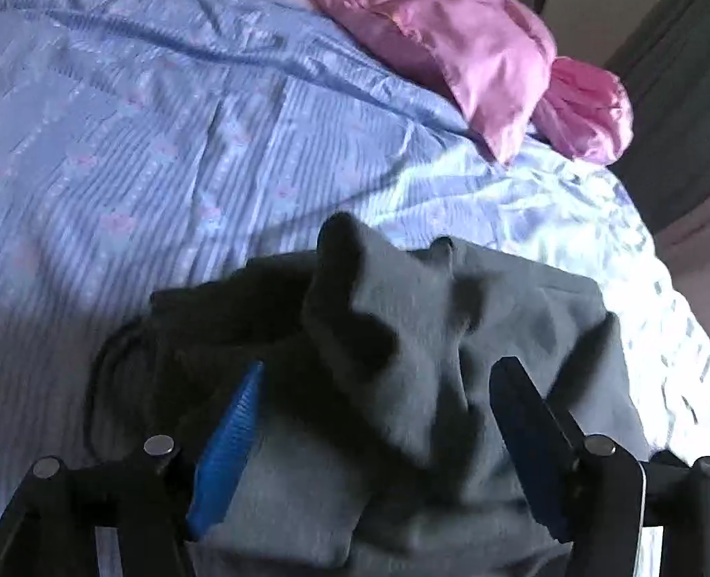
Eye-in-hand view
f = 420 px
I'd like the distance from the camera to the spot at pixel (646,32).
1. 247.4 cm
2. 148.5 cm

2

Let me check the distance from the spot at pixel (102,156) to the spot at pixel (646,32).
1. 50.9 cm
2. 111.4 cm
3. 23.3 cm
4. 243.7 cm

4

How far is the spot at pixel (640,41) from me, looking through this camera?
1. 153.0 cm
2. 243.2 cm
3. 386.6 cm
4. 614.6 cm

1

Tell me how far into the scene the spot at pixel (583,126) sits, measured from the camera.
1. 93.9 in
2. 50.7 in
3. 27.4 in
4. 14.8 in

3

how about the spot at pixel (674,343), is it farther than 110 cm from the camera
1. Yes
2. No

2

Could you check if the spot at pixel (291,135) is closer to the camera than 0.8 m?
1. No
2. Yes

2

